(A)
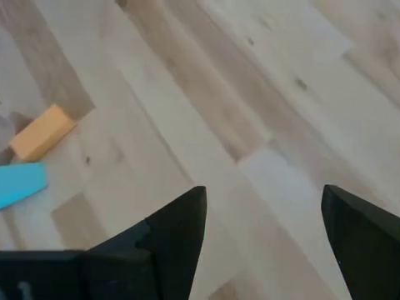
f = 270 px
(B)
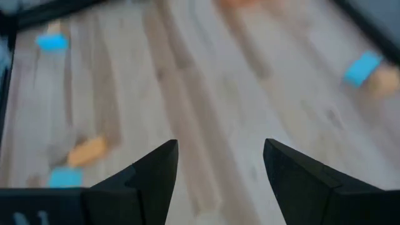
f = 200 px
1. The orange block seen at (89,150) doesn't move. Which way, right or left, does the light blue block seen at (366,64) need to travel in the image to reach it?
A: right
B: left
B
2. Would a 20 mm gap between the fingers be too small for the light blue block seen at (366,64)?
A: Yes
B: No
A
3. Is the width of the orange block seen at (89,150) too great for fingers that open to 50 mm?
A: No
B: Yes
A
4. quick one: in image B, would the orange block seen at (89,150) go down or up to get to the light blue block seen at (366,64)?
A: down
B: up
B
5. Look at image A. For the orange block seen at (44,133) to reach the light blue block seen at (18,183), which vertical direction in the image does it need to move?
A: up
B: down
B
